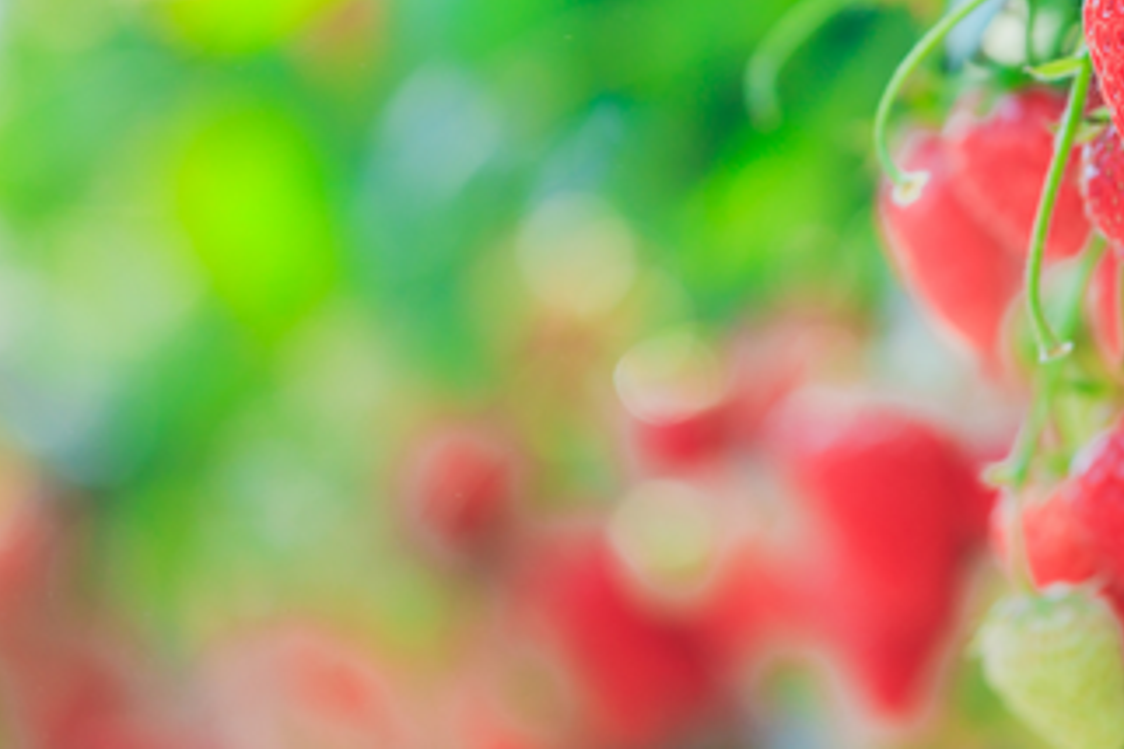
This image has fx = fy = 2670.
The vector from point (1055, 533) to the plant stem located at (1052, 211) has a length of 8.5 cm.
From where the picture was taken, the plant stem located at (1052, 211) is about 36.1 cm away.
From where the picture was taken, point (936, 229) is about 46.6 cm away.
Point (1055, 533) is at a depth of 42.7 cm.
